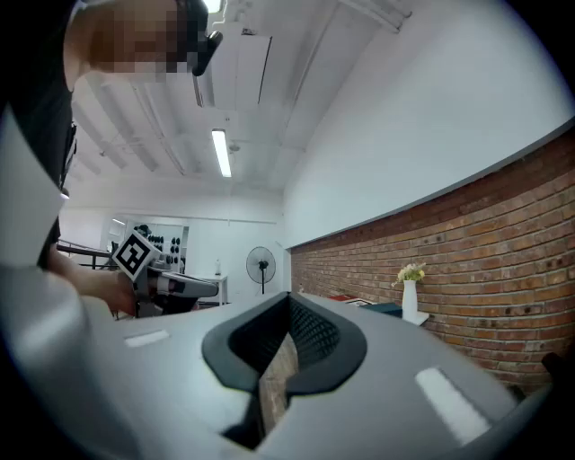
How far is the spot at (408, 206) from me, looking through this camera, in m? 0.68 meters.
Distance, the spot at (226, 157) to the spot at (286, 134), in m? 1.15 meters.
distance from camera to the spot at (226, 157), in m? 2.22 meters.
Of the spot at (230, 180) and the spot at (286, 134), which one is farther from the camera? The spot at (230, 180).
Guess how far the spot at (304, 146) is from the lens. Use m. 2.35 meters.
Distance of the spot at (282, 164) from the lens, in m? 2.92 meters.
